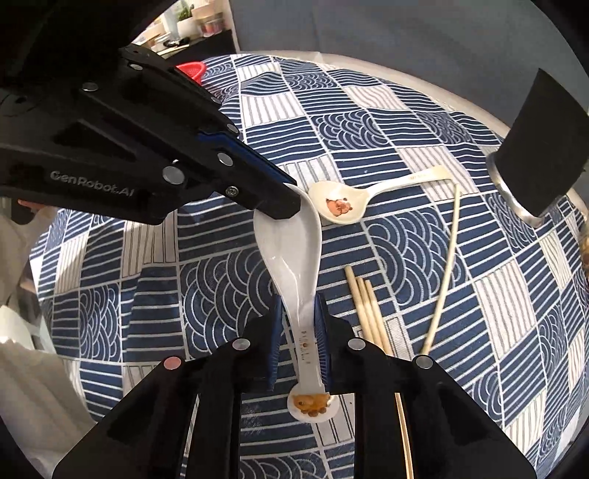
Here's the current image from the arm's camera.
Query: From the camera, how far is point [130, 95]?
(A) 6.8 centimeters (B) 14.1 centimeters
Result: (A)
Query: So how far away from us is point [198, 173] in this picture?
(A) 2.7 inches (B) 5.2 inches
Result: (A)
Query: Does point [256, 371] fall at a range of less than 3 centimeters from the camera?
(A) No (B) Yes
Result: (A)
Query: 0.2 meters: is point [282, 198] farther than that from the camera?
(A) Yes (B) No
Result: (B)
